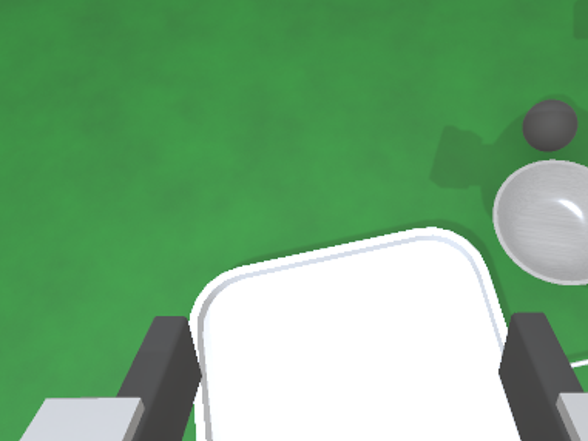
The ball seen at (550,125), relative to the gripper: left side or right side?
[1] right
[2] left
1
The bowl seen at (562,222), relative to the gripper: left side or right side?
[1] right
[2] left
1
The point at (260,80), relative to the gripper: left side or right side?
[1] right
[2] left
2
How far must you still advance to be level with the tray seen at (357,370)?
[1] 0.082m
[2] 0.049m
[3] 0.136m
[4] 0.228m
3
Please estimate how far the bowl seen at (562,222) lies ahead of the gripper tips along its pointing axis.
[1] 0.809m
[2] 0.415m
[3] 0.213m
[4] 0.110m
3
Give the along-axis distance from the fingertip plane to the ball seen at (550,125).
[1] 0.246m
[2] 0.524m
1
